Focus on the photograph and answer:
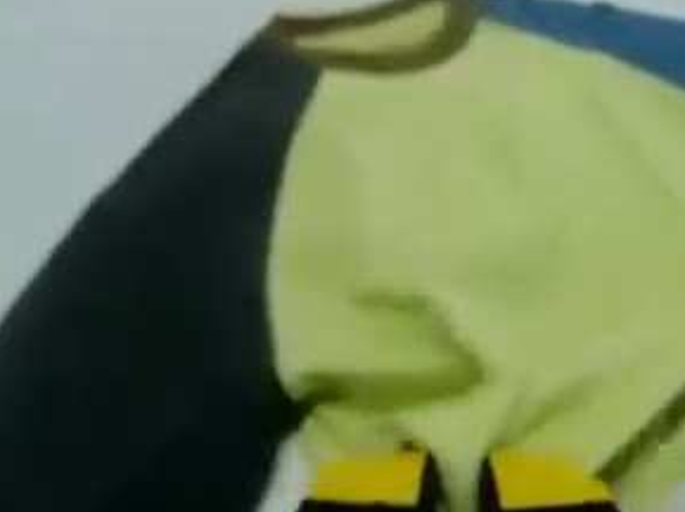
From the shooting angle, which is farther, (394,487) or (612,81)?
(612,81)

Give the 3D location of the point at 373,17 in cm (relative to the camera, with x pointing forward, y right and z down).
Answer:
(28.2, 1.4, -14.4)

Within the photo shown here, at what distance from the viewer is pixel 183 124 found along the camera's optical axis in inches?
9.16

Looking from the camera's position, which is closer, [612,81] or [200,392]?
[200,392]

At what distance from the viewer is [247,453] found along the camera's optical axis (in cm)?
15.8

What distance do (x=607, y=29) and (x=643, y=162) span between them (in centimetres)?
14.3

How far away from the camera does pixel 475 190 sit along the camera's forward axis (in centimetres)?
21.3

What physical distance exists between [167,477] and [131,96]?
19.2 cm

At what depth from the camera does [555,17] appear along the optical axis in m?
0.303

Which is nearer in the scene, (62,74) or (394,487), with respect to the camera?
(394,487)

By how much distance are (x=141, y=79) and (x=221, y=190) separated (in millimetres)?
103

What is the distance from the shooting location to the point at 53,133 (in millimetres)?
233

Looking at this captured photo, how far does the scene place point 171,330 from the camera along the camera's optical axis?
0.586ft

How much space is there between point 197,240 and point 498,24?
0.231 m

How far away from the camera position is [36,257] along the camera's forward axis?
196 millimetres

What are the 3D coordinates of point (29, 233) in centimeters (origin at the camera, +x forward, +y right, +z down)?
(20.2, -14.8, -0.9)

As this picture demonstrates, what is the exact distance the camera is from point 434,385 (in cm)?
16.0

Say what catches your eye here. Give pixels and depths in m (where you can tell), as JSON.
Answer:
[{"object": "blue sleeve", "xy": [669, 46], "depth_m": 0.304}, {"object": "olive collar", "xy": [385, 36], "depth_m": 0.272}, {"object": "dark grey sleeve", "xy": [114, 397], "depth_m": 0.164}, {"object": "white table", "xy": [29, 15]}]
